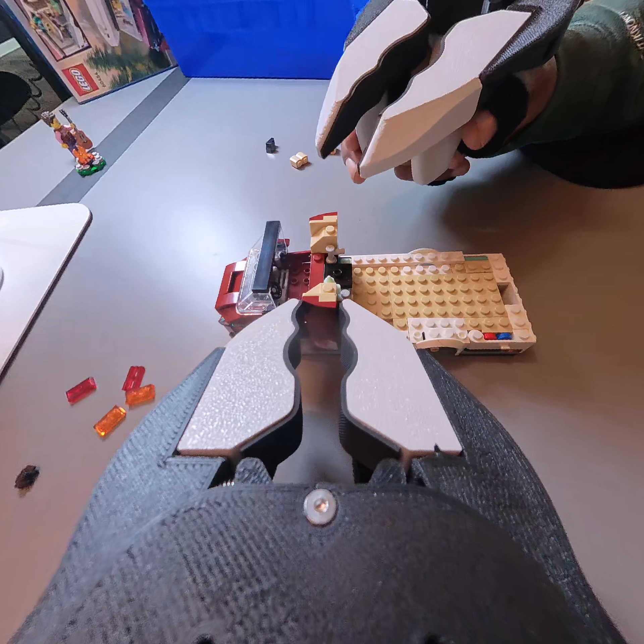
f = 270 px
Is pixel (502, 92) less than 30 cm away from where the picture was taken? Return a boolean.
true
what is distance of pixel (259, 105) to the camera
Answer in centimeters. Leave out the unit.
35.7
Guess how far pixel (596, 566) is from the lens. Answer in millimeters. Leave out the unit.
115
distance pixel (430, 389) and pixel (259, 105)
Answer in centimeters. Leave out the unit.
42.8
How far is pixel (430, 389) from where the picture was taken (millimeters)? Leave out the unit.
79
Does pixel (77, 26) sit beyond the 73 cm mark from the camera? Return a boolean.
false
